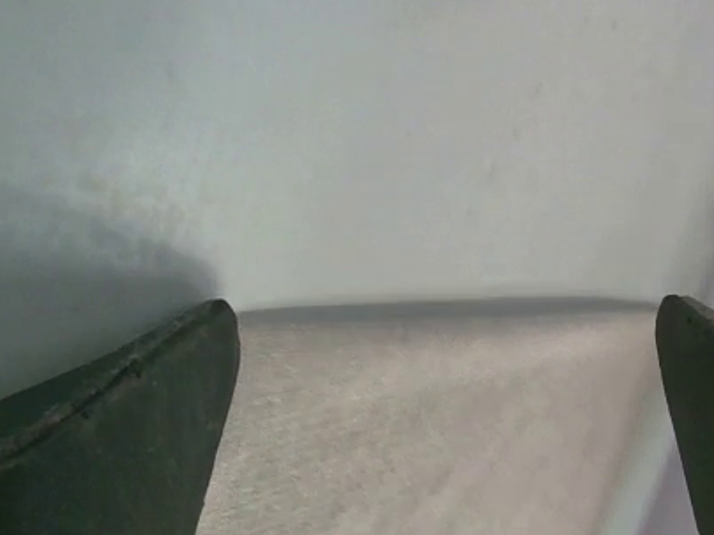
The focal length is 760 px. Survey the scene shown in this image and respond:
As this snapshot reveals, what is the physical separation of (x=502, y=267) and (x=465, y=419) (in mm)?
62

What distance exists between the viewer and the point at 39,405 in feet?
0.32

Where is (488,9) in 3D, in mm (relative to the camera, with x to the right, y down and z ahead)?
(34, -66, 189)

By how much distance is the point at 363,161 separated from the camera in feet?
0.57

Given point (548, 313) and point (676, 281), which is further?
point (676, 281)

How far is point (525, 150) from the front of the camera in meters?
0.24

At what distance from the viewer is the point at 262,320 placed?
166 millimetres

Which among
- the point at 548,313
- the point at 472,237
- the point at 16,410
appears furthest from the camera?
the point at 548,313

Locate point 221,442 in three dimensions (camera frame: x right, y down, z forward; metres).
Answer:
(-0.029, 0.038, 0.171)

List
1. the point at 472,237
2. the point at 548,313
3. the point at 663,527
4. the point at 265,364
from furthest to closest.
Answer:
1. the point at 663,527
2. the point at 548,313
3. the point at 472,237
4. the point at 265,364

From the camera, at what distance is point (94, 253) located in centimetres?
12.6

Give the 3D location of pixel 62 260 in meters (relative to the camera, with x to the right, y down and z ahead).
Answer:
(-0.045, -0.001, 0.122)

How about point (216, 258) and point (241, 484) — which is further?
point (241, 484)

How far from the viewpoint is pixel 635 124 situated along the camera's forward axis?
31.4cm

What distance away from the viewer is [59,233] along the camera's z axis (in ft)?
0.39

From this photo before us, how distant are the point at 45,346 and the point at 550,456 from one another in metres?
0.32

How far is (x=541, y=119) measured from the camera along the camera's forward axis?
23.9cm

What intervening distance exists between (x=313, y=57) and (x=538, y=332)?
0.640 feet

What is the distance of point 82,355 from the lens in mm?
132

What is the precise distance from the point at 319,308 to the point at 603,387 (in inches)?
11.95

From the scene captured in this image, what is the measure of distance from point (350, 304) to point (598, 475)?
0.40 meters

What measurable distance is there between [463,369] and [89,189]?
16.8 centimetres

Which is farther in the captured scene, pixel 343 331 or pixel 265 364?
pixel 343 331
